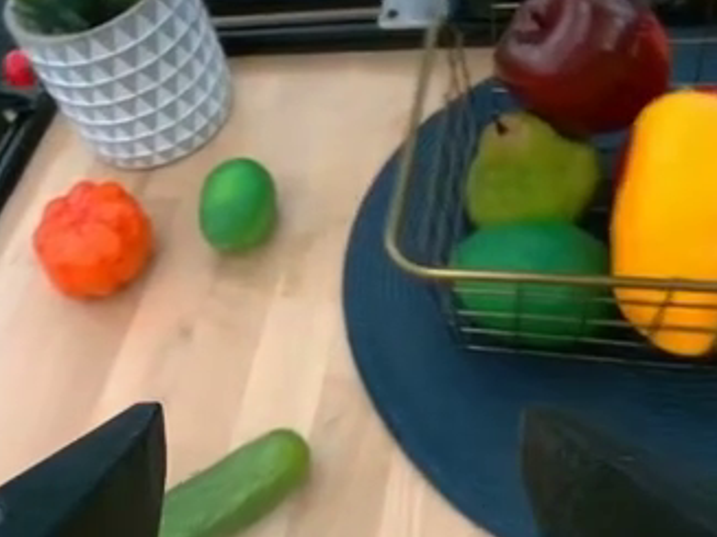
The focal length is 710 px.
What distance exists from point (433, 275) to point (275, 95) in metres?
0.320

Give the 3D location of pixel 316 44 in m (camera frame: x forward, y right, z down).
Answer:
(0.581, -0.035, -0.178)

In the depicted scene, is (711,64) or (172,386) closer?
(172,386)

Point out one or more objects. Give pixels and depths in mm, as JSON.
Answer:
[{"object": "cucumber", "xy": [226, 494], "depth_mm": 346}]

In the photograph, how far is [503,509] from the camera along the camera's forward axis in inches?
13.87

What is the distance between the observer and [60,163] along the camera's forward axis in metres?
0.565

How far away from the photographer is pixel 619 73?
14.63 inches

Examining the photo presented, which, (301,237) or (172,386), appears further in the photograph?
(301,237)

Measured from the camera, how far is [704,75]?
495 millimetres

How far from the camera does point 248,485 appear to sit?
34.8cm

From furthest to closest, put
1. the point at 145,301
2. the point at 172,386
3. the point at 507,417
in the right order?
the point at 145,301, the point at 172,386, the point at 507,417

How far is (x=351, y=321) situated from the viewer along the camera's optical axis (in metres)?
0.429

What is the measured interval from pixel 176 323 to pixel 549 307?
0.236 m

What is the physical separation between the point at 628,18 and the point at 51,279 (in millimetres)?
365

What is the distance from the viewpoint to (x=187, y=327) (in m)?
0.451

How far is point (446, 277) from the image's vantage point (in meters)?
0.295

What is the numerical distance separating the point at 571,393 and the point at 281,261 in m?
0.196

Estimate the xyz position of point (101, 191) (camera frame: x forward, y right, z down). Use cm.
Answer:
(45.8, -17.0, -5.1)
